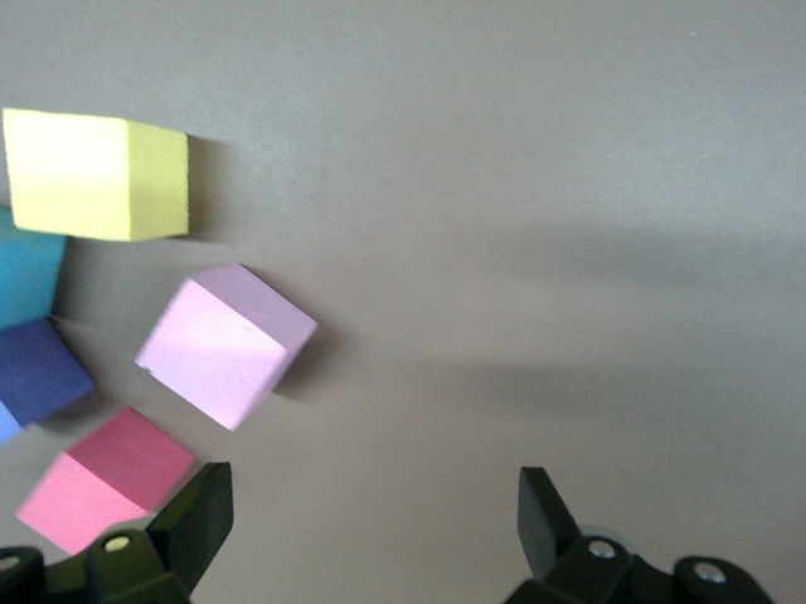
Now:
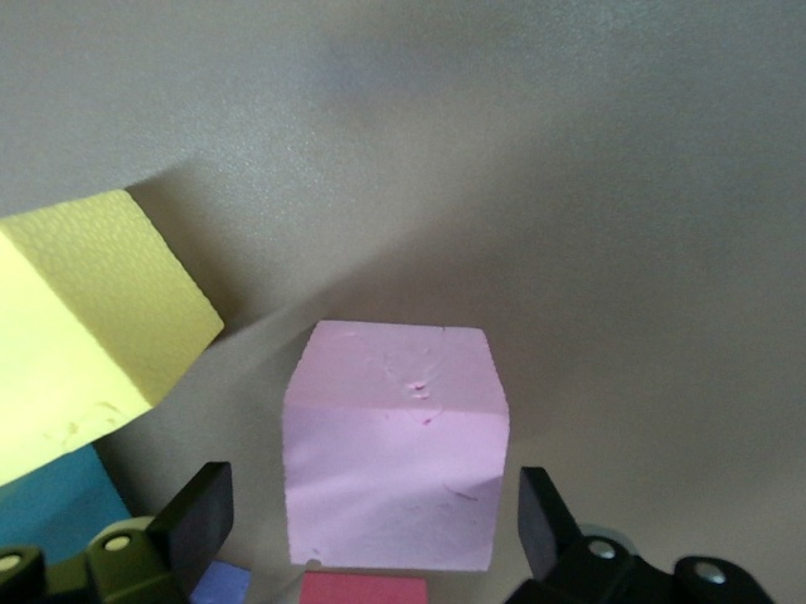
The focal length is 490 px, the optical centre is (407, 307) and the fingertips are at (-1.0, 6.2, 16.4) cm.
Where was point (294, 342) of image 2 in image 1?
[216, 265]
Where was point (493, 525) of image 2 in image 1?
[247, 405]
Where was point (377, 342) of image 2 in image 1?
[256, 290]
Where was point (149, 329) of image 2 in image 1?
[152, 206]
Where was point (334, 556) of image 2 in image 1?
[159, 372]
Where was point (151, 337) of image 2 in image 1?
[151, 211]
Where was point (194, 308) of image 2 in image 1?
[178, 213]
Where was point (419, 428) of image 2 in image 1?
[243, 329]
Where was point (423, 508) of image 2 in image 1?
[219, 373]
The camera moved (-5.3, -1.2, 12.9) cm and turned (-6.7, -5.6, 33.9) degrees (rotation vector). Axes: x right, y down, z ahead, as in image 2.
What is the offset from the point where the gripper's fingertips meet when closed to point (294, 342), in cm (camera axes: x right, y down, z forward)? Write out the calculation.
Match in image 1: (216, 265)
Lens distortion: small
Corrected for the turn = (216, 265) rotated by (6.7, 5.6, -33.9) degrees = (259, 310)
Disparity in x = 259 - 294 = -35 px
Pixels from centre = 259 - 407 = -148 px
Depth = (focal length * move right - pixels from centre * move ahead) / disparity = (490 * (-5.3) - (-148) * 12.9) / (-35) = (-2597 - (-1909.2)) / (-35) = -687.8 / (-35) = 19.7 cm
Right of the camera = (x - centre x) * depth / focal length = (294 - 407) * 19.7 / 490 = -4.5 cm
Down from the camera = (y - centre y) * depth / focal length = (342 - 307) * 19.7 / 490 = 1.4 cm
Offset = (right, down, depth) - fingertips = (-4.5, 1.4, 19.7) - (-1.0, 6.2, 16.4) = (-3.5, -4.8, 3.3) cm
Between the fingers? no
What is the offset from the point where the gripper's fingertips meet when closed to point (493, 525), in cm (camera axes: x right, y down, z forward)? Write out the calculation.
Match in image 1: (247, 405)
Lens distortion: small
Corrected for the turn = (247, 405) rotated by (6.7, 5.6, -33.9) degrees = (361, 404)
Disparity in x = 361 - 493 = -132 px
Pixels from centre = 361 - 407 = -46 px
Depth = (focal length * move right - pixels from centre * move ahead) / disparity = (490 * (-5.3) - (-46) * 12.9) / (-132) = (-2597 - (-593.4)) / (-132) = -2003.6 / (-132) = 15.2 cm
Right of the camera = (x - centre x) * depth / focal length = (493 - 407) * 15.2 / 490 = 2.7 cm
Down from the camera = (y - centre y) * depth / focal length = (525 - 307) * 15.2 / 490 = 6.8 cm
Offset = (right, down, depth) - fingertips = (2.7, 6.8, 15.2) - (-1.0, 6.2, 16.4) = (3.7, 0.6, -1.2) cm
Between the fingers? maybe
